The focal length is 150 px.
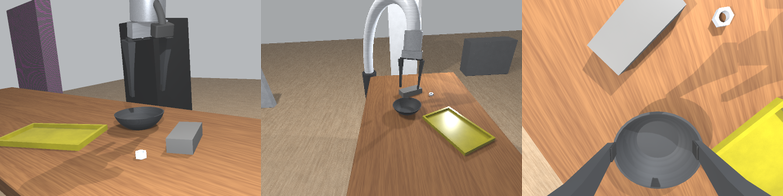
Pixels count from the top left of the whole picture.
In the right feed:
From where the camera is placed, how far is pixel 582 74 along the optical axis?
8.24 inches

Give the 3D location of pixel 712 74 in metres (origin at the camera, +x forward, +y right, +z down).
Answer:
(0.205, 0.082, -0.032)

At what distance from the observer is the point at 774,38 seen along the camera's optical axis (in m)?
0.190

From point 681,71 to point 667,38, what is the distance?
0.046 metres

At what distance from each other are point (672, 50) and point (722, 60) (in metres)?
0.069

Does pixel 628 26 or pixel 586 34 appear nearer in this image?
pixel 628 26

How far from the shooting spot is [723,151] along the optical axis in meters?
0.226

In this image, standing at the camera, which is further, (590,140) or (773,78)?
(590,140)

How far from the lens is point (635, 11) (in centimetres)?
16.0

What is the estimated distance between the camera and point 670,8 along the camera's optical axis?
158mm

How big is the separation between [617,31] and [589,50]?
5.7cm

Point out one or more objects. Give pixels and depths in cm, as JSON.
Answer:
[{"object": "nut", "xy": [727, 15], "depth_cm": 17.9}, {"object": "block", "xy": [633, 31], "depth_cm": 16.6}, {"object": "bowl", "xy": [657, 150], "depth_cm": 23.9}]

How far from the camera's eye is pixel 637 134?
231mm

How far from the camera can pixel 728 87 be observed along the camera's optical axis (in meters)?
0.210

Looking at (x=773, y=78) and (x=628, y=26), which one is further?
(x=773, y=78)

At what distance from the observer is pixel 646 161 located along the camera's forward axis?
0.239m

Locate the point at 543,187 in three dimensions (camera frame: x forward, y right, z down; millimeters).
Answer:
(1071, -773, 636)

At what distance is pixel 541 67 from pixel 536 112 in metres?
0.071
